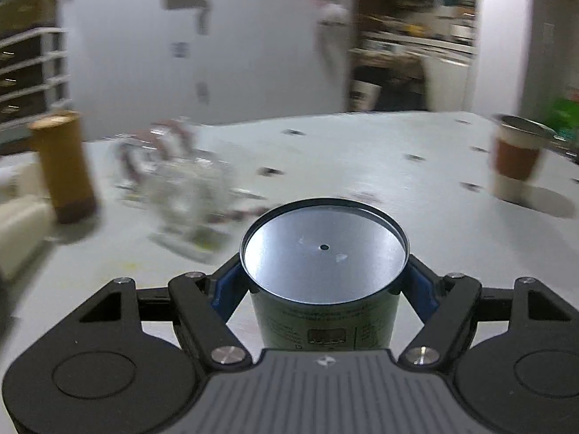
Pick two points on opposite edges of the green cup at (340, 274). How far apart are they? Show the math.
Real size ≈ 5.9 cm
Endpoints: (246, 274), (404, 274)
Size in pixels = 404 - 246 = 158 px
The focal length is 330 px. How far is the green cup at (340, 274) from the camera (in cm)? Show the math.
Depth = focal length × real size / size in pixels = 330 × 5.9 / 158 = 12.3 cm
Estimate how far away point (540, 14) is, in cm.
141.2
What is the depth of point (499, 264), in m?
0.289
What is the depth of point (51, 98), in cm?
78.2
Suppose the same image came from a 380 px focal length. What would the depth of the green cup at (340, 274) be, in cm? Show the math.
Depth = focal length × real size / size in pixels = 380 × 5.9 / 158 = 14.2 cm
